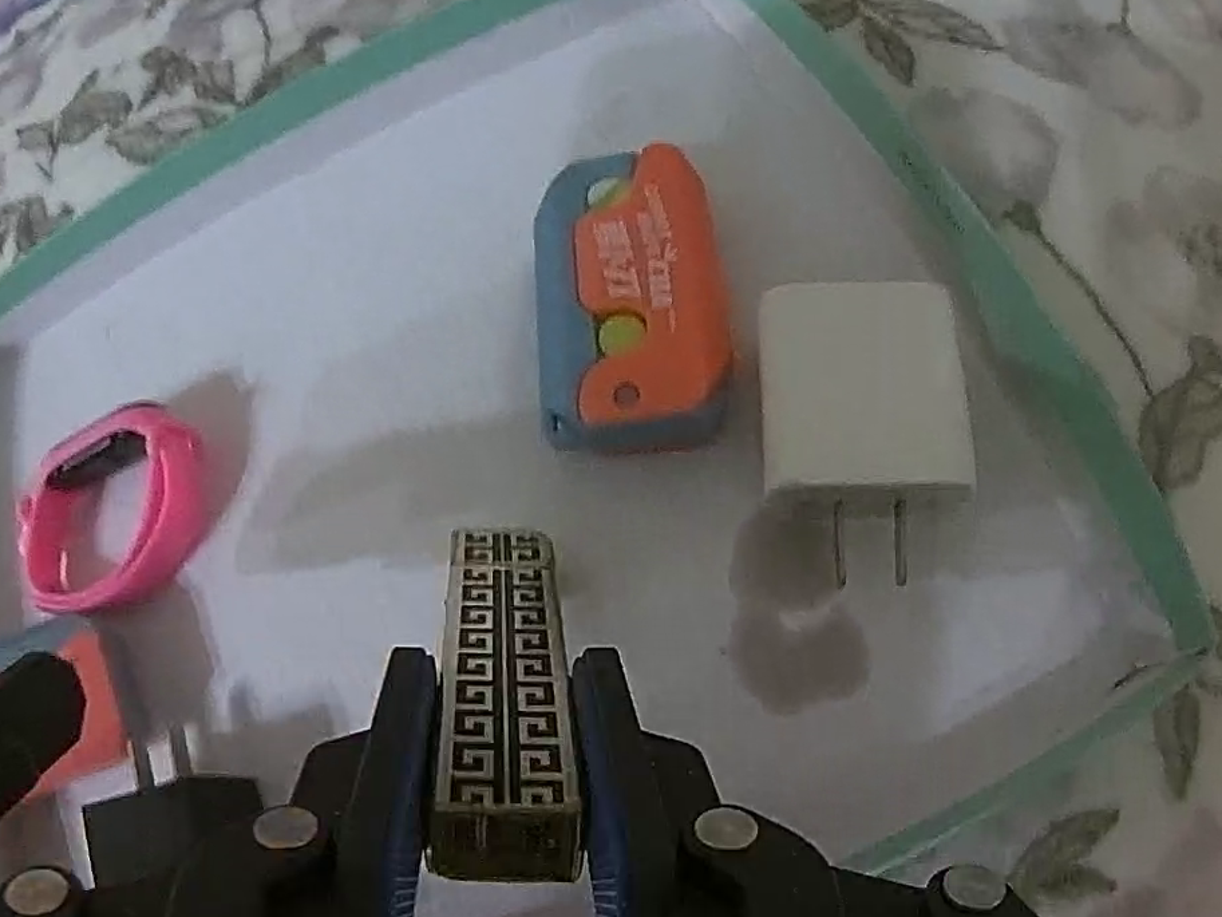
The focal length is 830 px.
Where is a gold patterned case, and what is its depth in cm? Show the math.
Location: (503, 703)
Edge pixels: (442, 706), (570, 706)
Apparent size = 570 - 442 = 128 px
True size ≈ 1.7 cm
Depth = focal length × true size / apparent size = 830 × 1.7 / 128 = 11.0 cm
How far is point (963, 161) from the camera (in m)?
0.183
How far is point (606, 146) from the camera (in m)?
0.212
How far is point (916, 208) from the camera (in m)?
0.168
